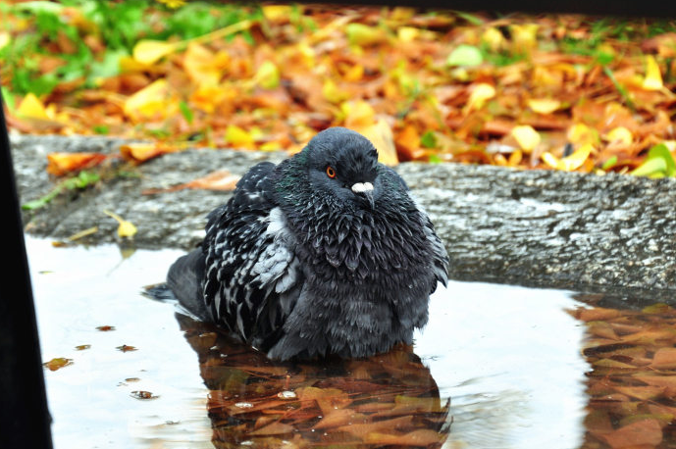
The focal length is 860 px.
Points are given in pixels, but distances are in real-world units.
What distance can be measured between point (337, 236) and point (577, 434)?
106cm

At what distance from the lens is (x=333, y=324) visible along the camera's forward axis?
305cm

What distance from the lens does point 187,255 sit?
351cm

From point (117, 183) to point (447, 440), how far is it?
2.49m

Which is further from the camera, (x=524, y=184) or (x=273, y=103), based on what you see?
(x=273, y=103)

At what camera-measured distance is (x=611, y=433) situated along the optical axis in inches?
98.1

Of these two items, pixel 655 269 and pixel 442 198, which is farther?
pixel 442 198

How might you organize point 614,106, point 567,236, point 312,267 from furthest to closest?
point 614,106 → point 567,236 → point 312,267

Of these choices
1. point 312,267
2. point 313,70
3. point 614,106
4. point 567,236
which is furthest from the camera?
point 313,70

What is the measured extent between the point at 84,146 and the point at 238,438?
254 cm

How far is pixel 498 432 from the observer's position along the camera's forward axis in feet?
8.34

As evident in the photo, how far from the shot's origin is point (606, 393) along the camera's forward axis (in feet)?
8.88

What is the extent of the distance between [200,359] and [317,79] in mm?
3329

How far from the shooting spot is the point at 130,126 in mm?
5629

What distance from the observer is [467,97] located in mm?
5586

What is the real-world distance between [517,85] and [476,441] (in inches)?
141

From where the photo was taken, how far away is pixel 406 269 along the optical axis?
3070mm

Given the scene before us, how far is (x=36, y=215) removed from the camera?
13.6 ft

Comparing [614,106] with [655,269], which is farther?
[614,106]

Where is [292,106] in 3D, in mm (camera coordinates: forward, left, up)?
(5841, 308, 805)

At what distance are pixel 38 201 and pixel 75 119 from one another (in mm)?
1737

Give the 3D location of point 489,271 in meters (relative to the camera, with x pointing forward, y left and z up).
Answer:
(3.54, -0.62, -0.19)

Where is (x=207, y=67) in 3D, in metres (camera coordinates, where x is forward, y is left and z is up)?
(6.27, 0.96, 1.16)
